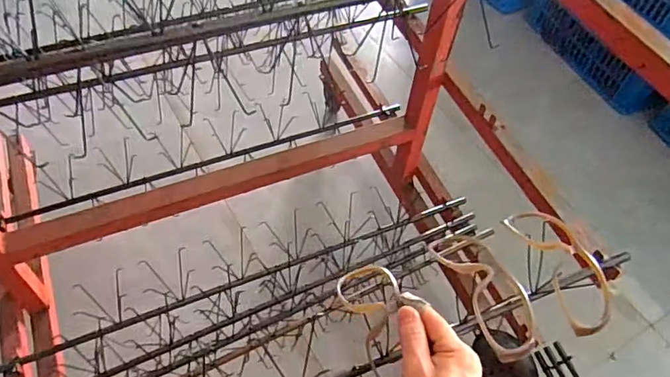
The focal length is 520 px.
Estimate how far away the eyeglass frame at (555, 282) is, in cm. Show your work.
Opposite edges: (527, 212), (604, 328)
True size ≈ 13.5 cm
Size in the image = √((604 - 527)² + (328 - 212)²) = 139 px
Depth = focal length · true size / size in the image = 520 · 13.5 / 139 = 50.5 cm
